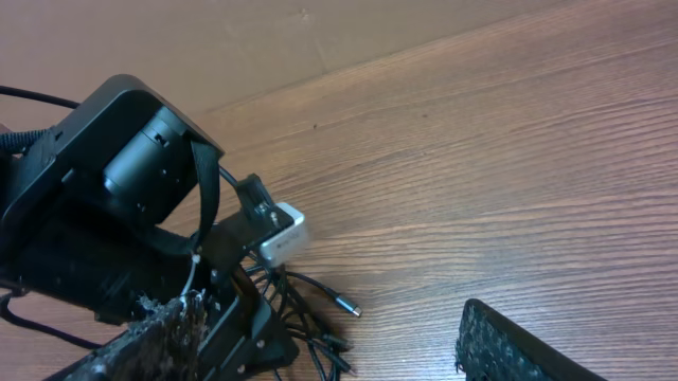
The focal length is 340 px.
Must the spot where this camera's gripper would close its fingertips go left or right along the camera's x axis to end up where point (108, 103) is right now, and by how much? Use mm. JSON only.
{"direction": "left", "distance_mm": 111}

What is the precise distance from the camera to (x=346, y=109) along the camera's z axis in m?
0.573

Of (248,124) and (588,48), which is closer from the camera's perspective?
(588,48)

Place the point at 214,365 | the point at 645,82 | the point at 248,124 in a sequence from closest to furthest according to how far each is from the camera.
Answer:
the point at 214,365 → the point at 645,82 → the point at 248,124

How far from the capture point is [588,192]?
339 mm

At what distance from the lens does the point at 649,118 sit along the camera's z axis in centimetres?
36.6

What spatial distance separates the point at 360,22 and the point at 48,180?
55.0 cm

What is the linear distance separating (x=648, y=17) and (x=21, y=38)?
1055 mm

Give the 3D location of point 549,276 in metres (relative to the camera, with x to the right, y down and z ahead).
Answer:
(0.190, 0.079, 0.305)

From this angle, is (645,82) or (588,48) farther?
(588,48)

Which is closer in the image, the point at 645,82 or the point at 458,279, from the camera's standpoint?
the point at 458,279

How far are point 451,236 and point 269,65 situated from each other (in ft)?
1.617

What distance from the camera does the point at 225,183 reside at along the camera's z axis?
56.6 centimetres

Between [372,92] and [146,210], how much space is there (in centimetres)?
45.9

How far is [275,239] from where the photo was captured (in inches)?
9.79

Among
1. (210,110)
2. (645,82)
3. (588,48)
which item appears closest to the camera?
(645,82)

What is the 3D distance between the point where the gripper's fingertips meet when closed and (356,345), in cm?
26.2

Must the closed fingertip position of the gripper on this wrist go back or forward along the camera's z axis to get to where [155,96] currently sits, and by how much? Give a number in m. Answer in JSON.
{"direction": "forward", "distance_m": 0.080}

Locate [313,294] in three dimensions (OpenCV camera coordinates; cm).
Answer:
(-2.6, 11.7, 37.9)

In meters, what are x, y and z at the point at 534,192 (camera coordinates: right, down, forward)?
(0.209, 0.003, 0.360)

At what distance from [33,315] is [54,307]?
0.041 m

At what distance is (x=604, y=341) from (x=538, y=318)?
4.5 centimetres

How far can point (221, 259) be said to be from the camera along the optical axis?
0.233 m

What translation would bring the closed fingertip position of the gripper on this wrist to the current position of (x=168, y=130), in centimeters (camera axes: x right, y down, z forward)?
(-8.7, -6.5, 8.3)

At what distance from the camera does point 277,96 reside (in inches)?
26.93

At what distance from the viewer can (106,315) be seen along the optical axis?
19.7 cm

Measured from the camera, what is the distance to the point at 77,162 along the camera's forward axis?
0.167m
